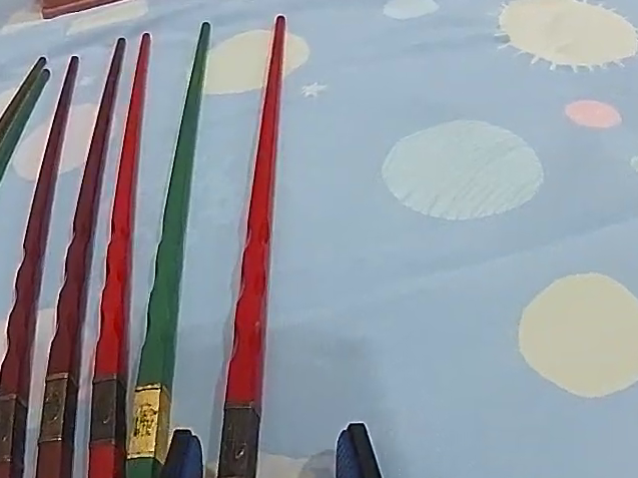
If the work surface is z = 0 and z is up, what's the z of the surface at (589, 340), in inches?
0.0 in
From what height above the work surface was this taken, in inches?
4.7 in
